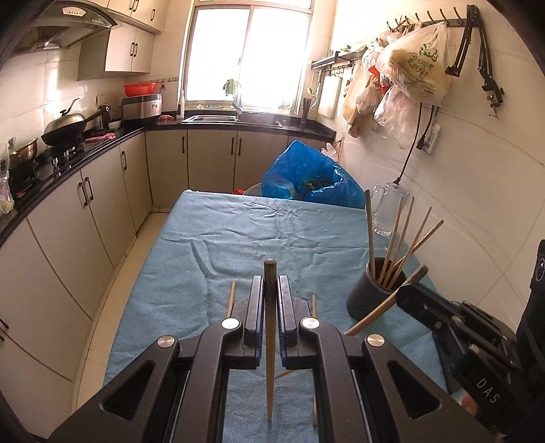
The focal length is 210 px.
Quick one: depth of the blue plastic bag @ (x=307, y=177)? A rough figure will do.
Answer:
Approx. 91 cm
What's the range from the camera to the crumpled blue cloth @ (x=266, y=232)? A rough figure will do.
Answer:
Approx. 51 cm
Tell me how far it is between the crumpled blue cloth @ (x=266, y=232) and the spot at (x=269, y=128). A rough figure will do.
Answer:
Approx. 111 cm
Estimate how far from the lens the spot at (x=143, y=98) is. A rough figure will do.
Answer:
Approx. 107 cm
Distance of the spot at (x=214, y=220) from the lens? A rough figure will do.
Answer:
Approx. 52 cm
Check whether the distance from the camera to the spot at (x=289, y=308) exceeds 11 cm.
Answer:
No
